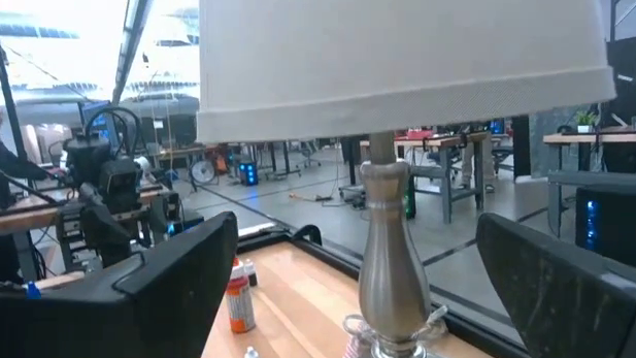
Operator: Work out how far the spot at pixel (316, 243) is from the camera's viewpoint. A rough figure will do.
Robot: 0.74 metres
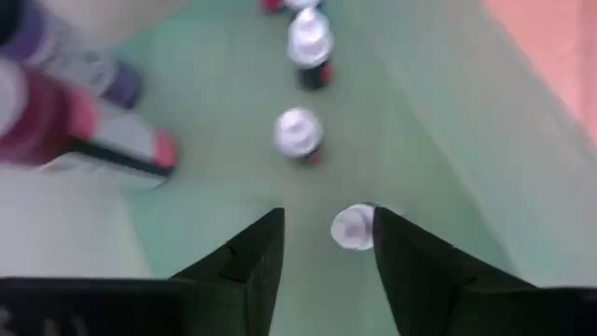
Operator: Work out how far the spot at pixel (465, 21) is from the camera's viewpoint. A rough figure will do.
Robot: 0.17 metres
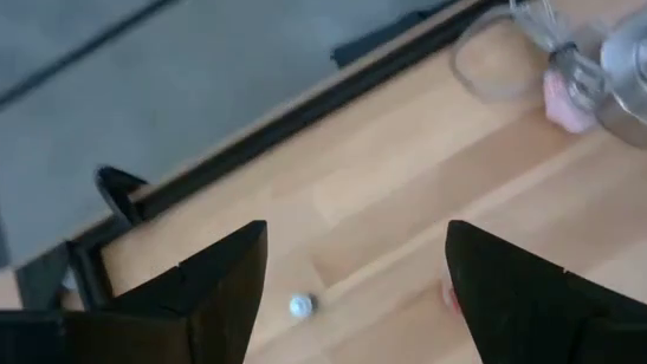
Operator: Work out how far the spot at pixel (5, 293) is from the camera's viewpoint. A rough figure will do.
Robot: 0.37 metres
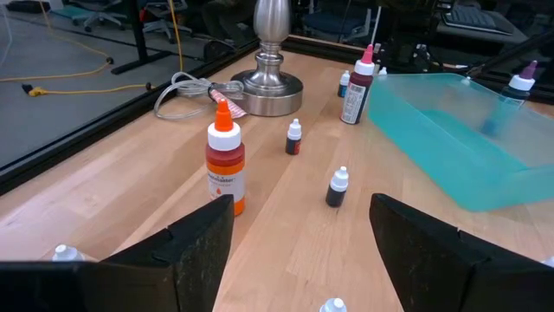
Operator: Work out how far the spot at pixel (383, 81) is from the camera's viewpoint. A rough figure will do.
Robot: 0.47 metres
